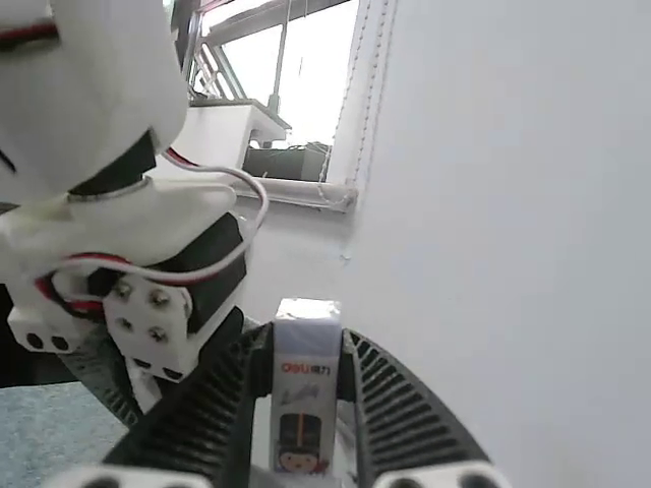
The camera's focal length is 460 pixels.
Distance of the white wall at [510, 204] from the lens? approximately 44.6 cm
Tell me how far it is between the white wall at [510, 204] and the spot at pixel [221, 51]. approximately 141.1 cm
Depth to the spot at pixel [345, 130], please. approximately 63.3 cm
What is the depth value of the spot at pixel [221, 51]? approximately 157.9 cm
